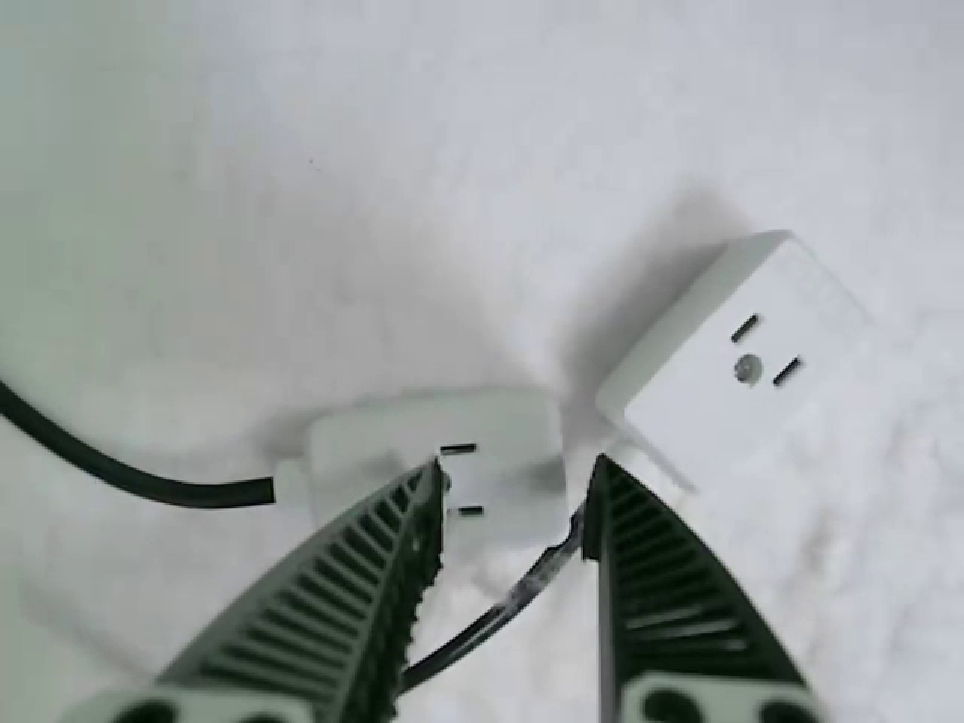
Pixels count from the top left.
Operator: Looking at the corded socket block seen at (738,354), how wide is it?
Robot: approximately 2.9 centimeters
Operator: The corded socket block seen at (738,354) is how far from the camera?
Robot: approximately 12.4 centimeters
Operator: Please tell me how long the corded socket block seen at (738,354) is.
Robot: approximately 4.6 centimeters
